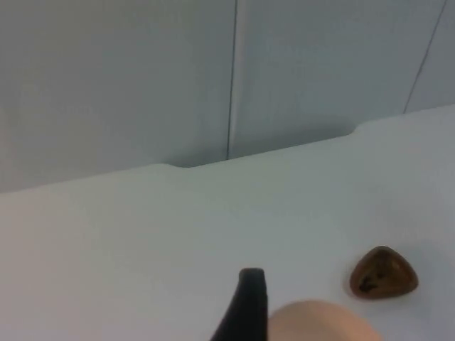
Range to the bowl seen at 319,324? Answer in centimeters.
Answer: It's 48.8 centimeters away.
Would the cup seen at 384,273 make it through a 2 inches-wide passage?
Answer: No.
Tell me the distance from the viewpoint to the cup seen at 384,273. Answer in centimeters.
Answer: Estimated at 58.3 centimeters.
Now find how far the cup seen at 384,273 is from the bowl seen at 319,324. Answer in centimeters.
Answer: Around 14.6 centimeters.
